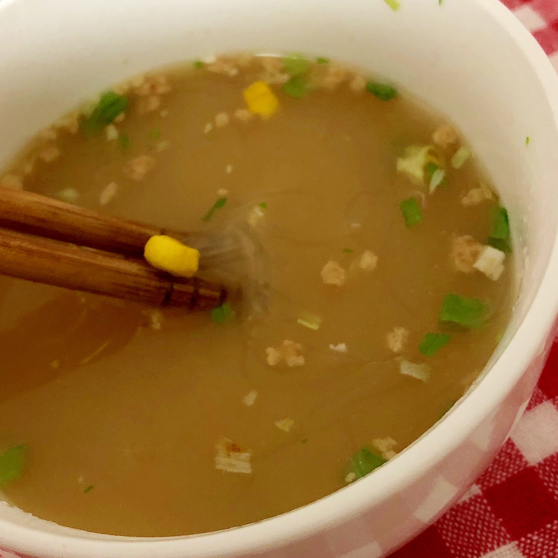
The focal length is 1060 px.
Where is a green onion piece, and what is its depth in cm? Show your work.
Location: (104, 111)
Opposite edges: (83, 131), (125, 96)
Span in pixels = √((125 - 83)² + (131 - 96)²) = 55 px
True span ≈ 1.0 cm
Distance = focal length × true span / span in pixels = 1060 × 1.0 / 55 = 19.3 cm
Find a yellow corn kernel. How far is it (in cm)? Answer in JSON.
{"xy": [171, 256], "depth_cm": 16.2}
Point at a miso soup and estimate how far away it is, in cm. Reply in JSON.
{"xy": [231, 371], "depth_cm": 16.8}
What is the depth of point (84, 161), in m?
0.198
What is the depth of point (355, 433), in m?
0.156
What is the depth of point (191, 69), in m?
0.203
